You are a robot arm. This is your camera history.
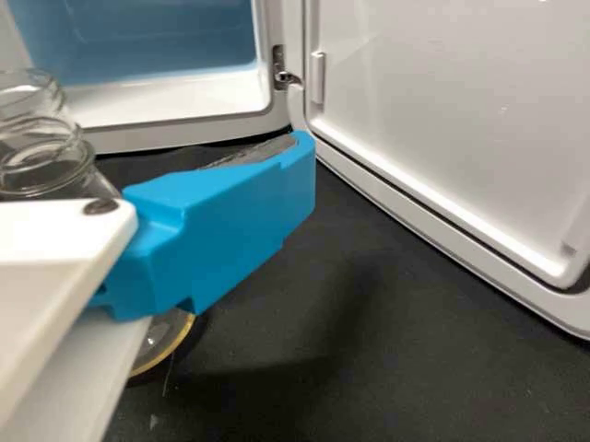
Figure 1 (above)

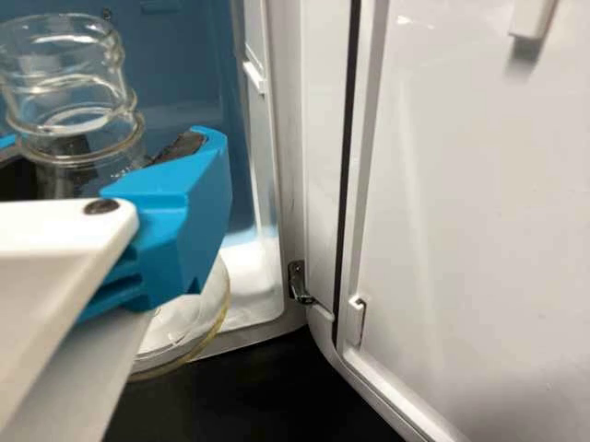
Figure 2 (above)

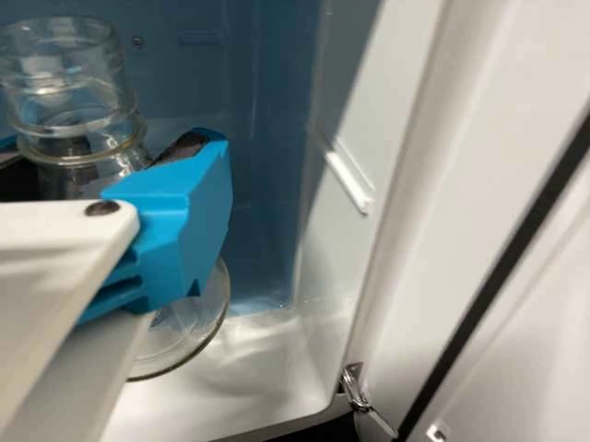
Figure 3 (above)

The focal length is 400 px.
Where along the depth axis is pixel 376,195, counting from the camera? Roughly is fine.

0.15 m.

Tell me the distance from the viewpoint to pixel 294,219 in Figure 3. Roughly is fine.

0.26 m.

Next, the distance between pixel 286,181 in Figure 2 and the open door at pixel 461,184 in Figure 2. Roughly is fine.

0.10 m.

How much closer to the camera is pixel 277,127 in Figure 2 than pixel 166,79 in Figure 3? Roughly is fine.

0.11 m.

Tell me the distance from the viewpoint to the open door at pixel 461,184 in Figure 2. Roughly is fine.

0.14 m.

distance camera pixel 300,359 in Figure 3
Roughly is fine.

0.28 m.

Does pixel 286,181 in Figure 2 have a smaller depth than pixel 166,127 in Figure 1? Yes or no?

Yes.

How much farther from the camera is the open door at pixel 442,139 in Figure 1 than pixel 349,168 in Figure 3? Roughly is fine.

0.04 m.

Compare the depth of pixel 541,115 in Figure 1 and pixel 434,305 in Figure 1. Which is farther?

Pixel 434,305 in Figure 1.

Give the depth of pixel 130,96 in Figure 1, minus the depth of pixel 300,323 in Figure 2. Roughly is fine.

0.08 m.

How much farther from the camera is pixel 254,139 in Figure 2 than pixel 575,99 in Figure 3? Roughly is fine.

0.15 m.

